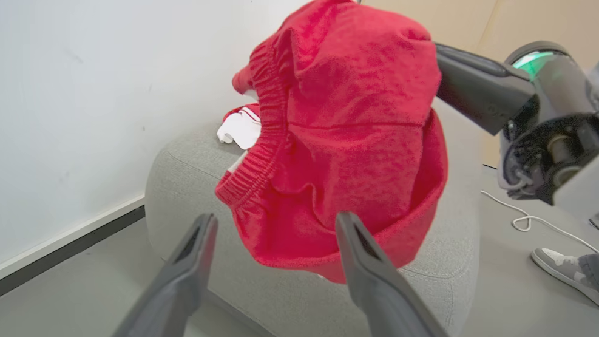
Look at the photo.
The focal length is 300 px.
- is the camera less than 54 cm away from the spot at pixel x=227, y=51
Format: JSON
- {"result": false}
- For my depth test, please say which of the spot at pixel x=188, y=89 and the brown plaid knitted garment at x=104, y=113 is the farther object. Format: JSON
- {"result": null}
- is there a red garment here
Format: JSON
- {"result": true}
- Estimate depth: the spot at pixel x=524, y=25. Measure in cm. Format: JSON
- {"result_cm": 134.7}
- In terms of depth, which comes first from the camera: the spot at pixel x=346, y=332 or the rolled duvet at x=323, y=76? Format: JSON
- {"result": null}
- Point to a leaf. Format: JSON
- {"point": null}
